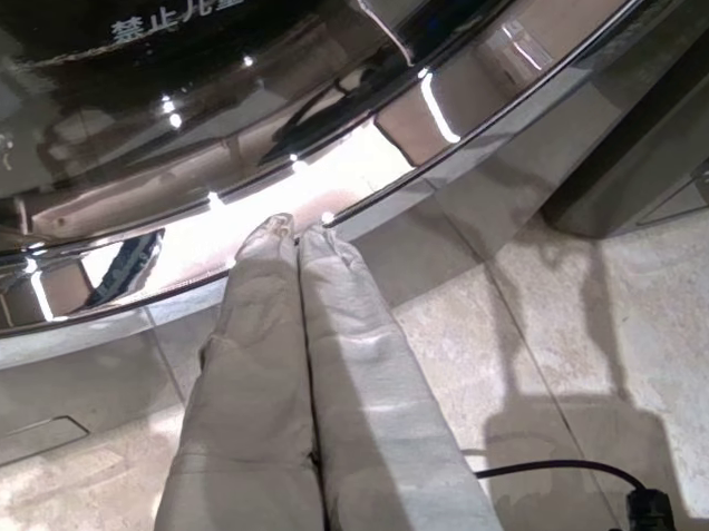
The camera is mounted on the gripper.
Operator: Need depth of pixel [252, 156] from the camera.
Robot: about 30.6 cm
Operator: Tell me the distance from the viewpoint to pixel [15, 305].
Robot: about 28.7 cm
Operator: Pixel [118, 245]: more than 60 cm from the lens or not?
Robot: no
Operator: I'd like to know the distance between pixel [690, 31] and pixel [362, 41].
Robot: about 23.6 cm
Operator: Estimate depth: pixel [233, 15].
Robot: about 22.0 cm
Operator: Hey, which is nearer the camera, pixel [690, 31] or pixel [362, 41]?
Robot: pixel [362, 41]
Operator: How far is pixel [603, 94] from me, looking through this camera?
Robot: about 44.1 cm
